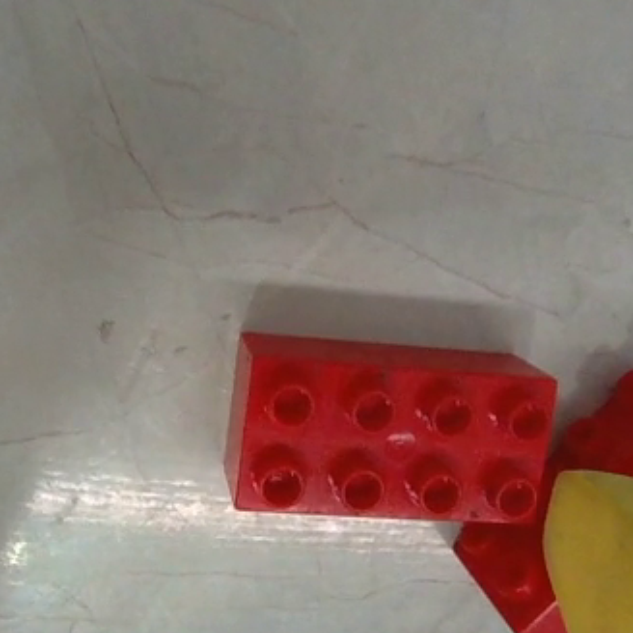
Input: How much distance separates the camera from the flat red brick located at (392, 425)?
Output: Its depth is about 14.6 centimeters.
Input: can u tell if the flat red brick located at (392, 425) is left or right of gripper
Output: Right for the flat red brick located at (392, 425).
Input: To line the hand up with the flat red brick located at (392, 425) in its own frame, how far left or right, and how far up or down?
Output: It's 3.0 centimeters to the right and 2.6 centimeters down.
